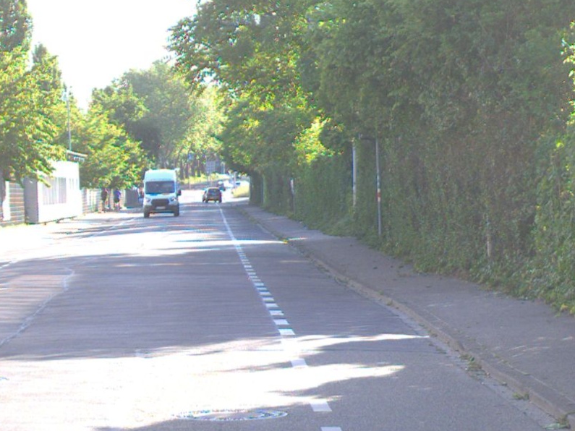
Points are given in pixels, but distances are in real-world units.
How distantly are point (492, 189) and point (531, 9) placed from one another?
16.7 ft

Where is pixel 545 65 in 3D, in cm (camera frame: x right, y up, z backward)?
(319, 184, -3057)

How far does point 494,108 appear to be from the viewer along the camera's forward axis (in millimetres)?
34088

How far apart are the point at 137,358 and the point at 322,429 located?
625 centimetres

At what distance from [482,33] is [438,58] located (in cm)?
198

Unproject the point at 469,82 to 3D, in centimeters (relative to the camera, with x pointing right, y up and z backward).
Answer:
(244, 177, -3313)

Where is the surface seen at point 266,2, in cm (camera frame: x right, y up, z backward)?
(-50, 502, -5885)

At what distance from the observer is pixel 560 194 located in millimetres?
30133

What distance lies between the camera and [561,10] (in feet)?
101

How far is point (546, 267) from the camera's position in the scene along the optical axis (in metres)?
31.1

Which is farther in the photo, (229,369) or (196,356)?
(196,356)

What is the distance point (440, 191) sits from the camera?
44.2 meters

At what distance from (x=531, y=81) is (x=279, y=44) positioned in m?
29.3

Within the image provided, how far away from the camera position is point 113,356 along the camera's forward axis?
2169 centimetres

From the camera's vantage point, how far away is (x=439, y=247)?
45888 mm

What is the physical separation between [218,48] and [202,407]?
148 feet

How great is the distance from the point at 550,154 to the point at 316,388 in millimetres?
13200

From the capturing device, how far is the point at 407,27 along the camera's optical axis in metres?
33.7

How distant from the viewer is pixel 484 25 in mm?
31267
